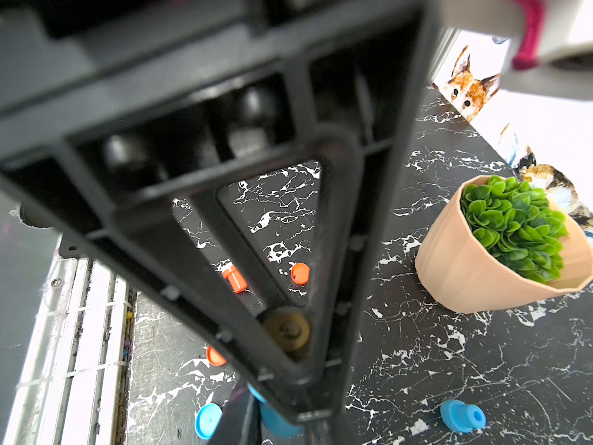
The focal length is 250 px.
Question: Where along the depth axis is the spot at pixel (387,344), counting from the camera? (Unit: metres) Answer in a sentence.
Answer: Seen from the camera, the spot at pixel (387,344) lies at a depth of 0.304m.

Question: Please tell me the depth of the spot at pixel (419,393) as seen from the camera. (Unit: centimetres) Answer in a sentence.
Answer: The range from the camera to the spot at pixel (419,393) is 28.0cm.

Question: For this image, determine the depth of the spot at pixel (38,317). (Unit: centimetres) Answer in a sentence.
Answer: The spot at pixel (38,317) is at a depth of 26.3cm.

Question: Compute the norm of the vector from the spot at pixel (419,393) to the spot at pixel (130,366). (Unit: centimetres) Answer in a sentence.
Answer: The real-world distance between the spot at pixel (419,393) and the spot at pixel (130,366) is approximately 31.8cm.

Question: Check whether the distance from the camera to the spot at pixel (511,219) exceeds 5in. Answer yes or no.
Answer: Yes.

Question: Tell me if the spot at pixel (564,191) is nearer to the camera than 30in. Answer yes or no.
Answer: Yes.

